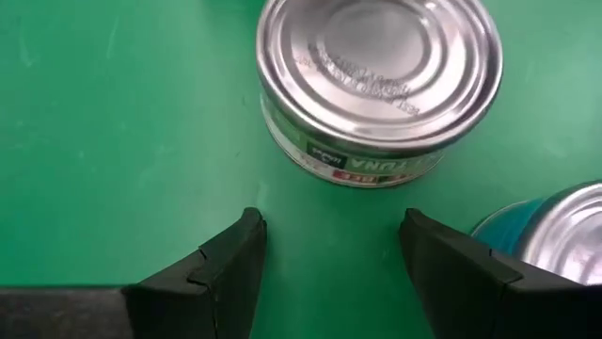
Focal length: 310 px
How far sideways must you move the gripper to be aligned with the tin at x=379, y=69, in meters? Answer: Right: 0.014 metres.
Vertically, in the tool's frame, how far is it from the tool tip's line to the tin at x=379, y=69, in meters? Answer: Up: 0.053 metres.
